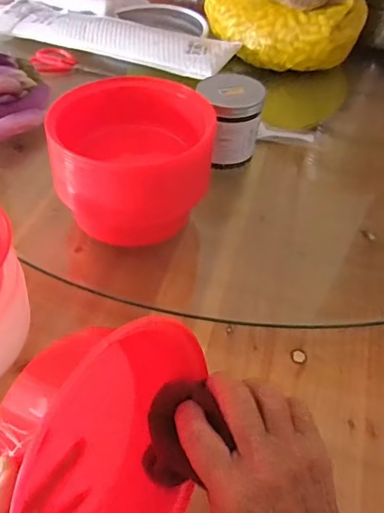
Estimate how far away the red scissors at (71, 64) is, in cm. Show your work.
Edges: (35, 68), (125, 72)
Real size parallel to the image plane ≈ 16.0 cm
Apparent size = √((125 - 35)² + (72 - 68)²) = 90 px
Focal length ≈ 460 px
Distance from the camera = focal length × real size / apparent size = 460 × 16.0 / 90 = 81.8 cm
